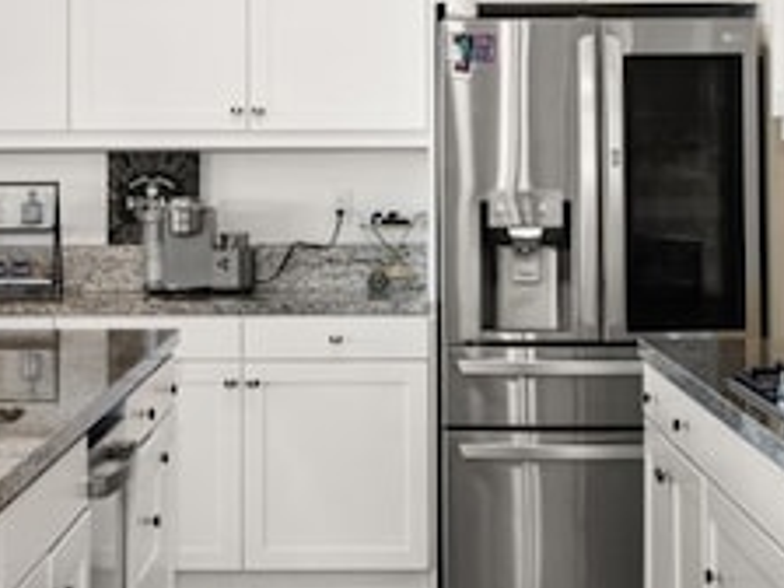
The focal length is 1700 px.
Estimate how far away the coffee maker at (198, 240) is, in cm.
544.9
